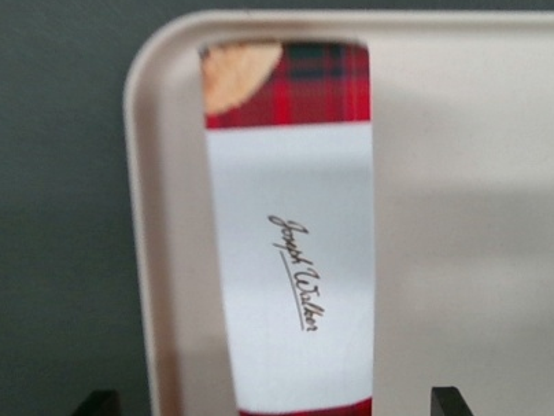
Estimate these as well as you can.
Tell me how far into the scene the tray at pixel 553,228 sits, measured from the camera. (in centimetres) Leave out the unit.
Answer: 20.9
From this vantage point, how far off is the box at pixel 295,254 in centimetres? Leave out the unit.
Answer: 16.6
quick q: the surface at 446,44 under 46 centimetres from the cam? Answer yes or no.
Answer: Yes.
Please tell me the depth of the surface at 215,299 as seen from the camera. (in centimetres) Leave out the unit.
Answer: 21.3
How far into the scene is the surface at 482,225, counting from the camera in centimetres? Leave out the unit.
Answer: 20.8
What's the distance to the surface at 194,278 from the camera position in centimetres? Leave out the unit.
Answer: 21.1
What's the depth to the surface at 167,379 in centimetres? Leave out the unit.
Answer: 21.9
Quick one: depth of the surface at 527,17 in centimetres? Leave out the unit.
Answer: 19.1
